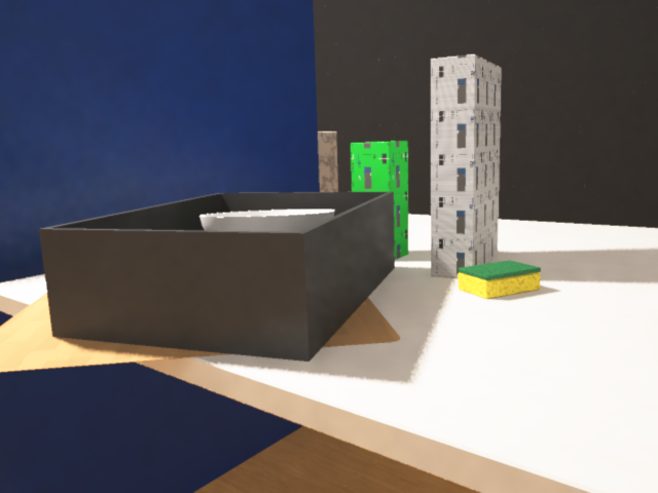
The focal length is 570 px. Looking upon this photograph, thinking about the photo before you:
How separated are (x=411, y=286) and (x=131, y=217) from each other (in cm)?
38.5

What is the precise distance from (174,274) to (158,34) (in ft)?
2.869

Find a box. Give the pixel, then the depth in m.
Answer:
[464, 162], 0.792 m

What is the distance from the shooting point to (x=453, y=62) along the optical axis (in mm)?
774

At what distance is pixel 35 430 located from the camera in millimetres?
1102

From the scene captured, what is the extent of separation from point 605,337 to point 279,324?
0.319 m

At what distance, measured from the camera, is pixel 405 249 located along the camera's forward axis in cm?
99.5

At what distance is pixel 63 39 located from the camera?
1.080m

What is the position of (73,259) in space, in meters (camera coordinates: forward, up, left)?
(0.592, -0.014, 0.268)

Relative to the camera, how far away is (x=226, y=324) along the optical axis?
549 mm

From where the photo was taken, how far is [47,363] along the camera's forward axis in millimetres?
543

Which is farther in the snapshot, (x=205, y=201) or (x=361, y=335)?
(x=205, y=201)

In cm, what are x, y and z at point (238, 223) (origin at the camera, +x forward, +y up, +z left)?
(70.5, 2.8, 11.2)

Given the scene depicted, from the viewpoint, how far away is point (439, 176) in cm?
81.0

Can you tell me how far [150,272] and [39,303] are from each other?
0.292 metres

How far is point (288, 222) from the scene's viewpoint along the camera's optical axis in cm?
70.7

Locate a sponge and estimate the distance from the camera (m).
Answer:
(499, 278), 0.719 m

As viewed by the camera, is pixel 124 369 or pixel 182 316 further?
pixel 124 369

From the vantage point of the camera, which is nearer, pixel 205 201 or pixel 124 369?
pixel 205 201
